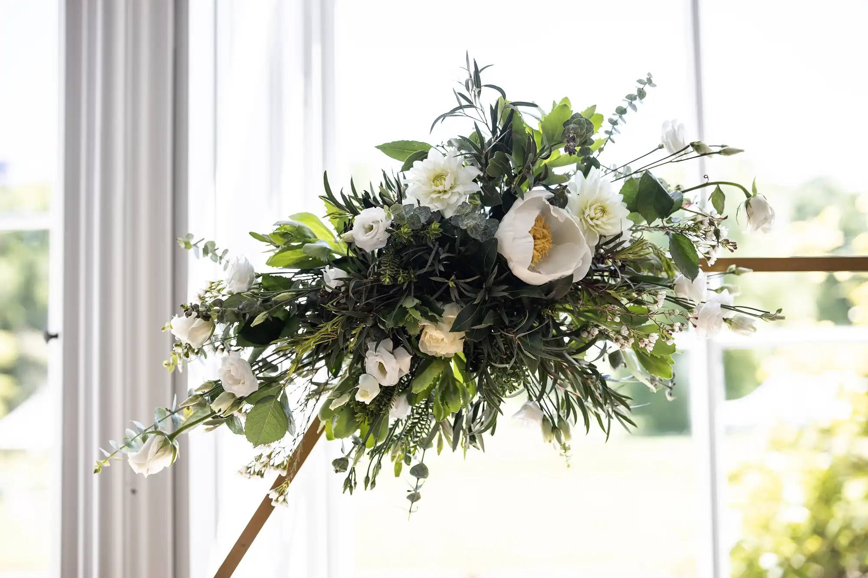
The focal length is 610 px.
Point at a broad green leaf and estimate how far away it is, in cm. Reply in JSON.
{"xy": [294, 259], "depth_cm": 78.0}
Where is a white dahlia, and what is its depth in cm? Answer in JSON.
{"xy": [441, 181], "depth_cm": 70.6}
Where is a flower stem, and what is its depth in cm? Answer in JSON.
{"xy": [718, 183], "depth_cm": 77.6}
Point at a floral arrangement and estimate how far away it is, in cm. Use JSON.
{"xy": [461, 294], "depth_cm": 73.7}
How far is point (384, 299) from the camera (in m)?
0.747
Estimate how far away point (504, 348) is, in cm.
76.4
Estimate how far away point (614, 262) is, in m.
0.764
